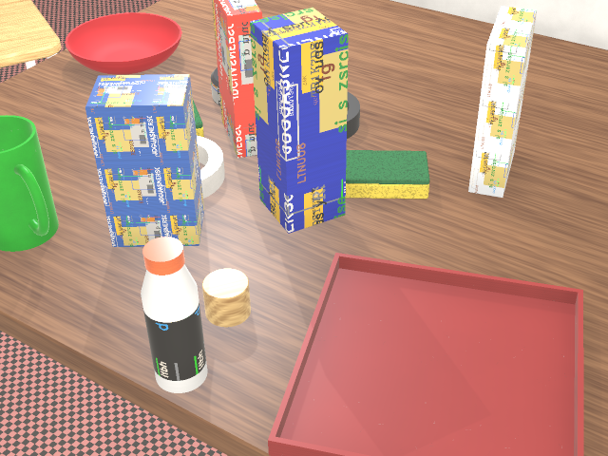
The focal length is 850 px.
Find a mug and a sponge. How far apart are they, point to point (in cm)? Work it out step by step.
Mug: pixel (24, 188), depth ≈ 81.2 cm
Sponge: pixel (387, 174), depth ≈ 90.2 cm
Gap across the image ≈ 35.8 cm
Depth gap = 90.2 - 81.2 = 9.0 cm
Straight-line distance = √(gap across the image² + depth gap²) = √(35.8² + 9.0²) = 36.9 cm
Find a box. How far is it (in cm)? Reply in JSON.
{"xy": [237, 71], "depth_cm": 91.2}
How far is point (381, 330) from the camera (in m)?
0.747
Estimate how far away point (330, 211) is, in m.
0.873
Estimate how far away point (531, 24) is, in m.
0.844
